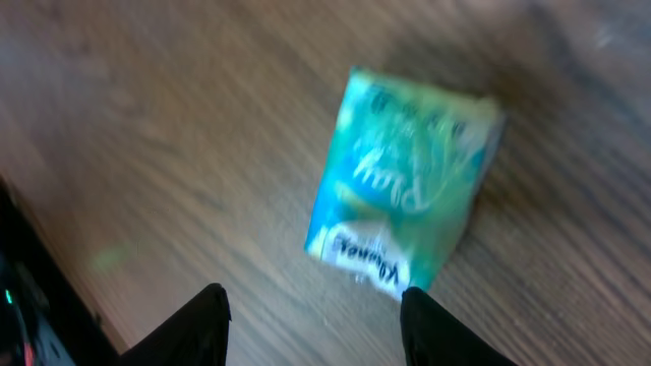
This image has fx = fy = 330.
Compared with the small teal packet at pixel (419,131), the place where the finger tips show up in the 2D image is lower.
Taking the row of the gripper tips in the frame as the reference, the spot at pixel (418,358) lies below it.
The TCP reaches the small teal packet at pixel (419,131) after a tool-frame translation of 2.9cm to the right, 4.3cm up and 2.6cm forward.
